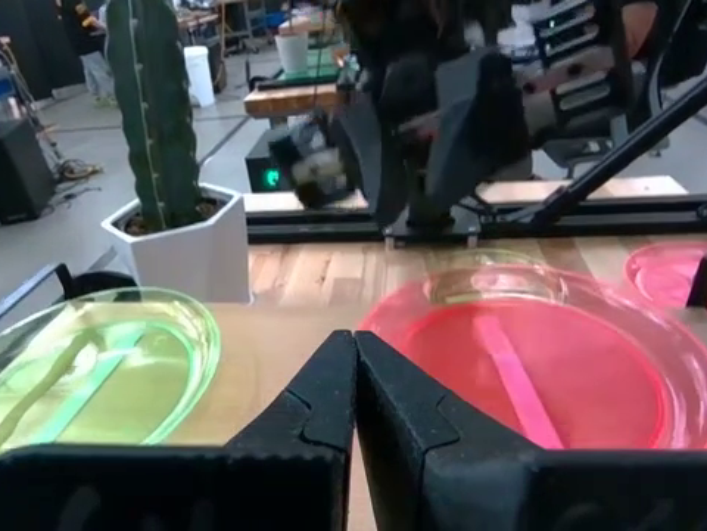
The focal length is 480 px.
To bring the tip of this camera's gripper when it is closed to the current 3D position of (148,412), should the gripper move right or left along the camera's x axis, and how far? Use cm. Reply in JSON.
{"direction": "left", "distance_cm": 11.1}

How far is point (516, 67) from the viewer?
232mm

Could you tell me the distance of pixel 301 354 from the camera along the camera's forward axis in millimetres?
281

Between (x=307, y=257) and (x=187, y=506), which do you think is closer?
(x=187, y=506)

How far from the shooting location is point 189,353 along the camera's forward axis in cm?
28.1

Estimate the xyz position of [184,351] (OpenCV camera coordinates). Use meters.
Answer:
(-0.104, 0.053, 0.285)

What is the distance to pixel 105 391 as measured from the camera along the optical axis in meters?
0.262

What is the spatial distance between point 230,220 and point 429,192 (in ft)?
1.047

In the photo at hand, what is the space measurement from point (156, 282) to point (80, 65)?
603.2 centimetres

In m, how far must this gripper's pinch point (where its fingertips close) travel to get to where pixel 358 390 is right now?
0.023

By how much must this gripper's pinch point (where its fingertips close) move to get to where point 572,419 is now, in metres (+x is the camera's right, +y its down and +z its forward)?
(0.100, 0.051, 0.118)

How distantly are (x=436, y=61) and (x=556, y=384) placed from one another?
0.177 metres

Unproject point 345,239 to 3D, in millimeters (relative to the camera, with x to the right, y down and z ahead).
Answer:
(-13, -37, 694)

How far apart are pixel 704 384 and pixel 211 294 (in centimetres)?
39.6

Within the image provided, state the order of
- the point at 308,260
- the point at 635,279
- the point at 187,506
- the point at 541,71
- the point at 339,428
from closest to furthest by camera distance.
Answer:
the point at 187,506 → the point at 339,428 → the point at 541,71 → the point at 635,279 → the point at 308,260

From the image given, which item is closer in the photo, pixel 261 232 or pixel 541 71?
pixel 541 71

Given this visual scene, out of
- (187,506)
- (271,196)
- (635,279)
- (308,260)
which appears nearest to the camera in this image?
(187,506)

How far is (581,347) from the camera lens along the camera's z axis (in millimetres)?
262

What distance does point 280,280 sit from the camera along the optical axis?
0.624 metres

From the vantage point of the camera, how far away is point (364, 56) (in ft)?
0.845

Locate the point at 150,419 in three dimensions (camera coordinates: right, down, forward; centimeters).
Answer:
(-10.7, 8.1, 24.2)

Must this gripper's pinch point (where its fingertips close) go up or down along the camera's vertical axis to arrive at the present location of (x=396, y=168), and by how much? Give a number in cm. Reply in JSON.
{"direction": "up", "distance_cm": 7.2}

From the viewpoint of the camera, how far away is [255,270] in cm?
65.3

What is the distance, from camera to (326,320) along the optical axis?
1.003 feet

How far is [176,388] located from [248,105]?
1595mm

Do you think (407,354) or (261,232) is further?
(261,232)

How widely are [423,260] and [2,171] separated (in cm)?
350.0
